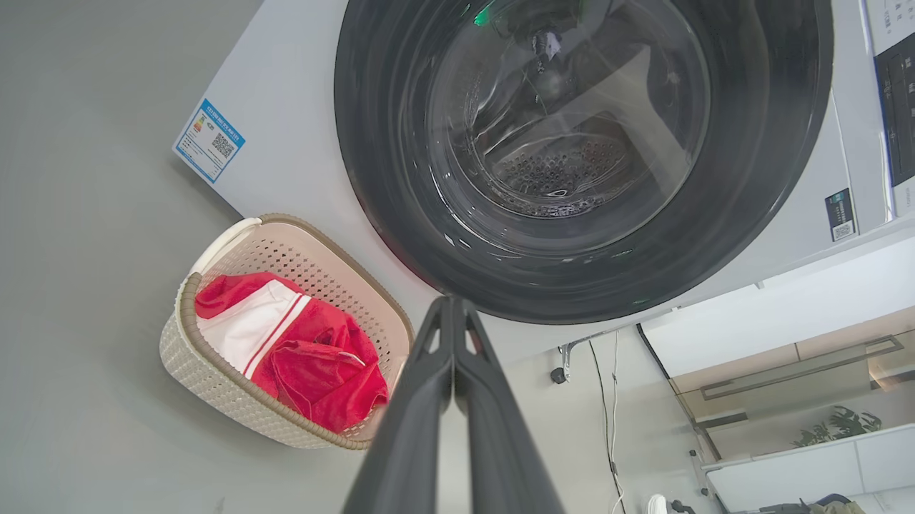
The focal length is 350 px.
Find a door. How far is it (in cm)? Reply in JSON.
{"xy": [743, 213], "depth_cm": 33.9}
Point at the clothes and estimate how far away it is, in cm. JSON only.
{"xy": [315, 356], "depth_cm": 40.3}
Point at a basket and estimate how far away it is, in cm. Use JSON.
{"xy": [214, 385], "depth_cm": 31.1}
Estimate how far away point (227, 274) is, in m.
0.447
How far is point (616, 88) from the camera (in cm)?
36.2
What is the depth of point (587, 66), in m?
0.358
